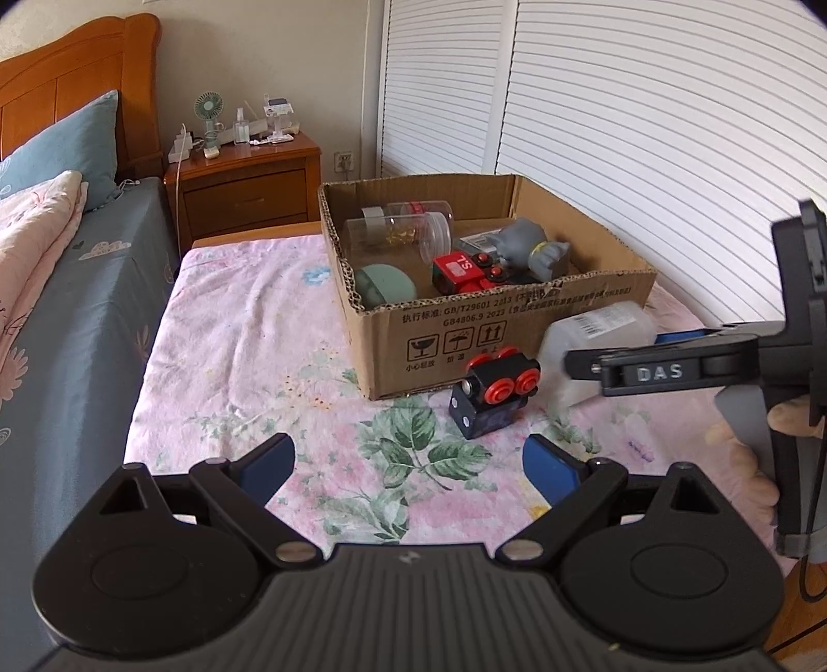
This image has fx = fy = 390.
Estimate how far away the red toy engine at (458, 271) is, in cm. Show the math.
Real span ≈ 5.7 cm
Opposite edges: (432, 275), (501, 267)
Apparent span = √((501 − 432)² + (275 − 267)²) = 69 px
Depth = focal length × real span / apparent span = 390 × 5.7 / 69 = 32.2 cm
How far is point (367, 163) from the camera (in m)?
1.46
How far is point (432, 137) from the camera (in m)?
1.05
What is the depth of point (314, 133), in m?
1.29
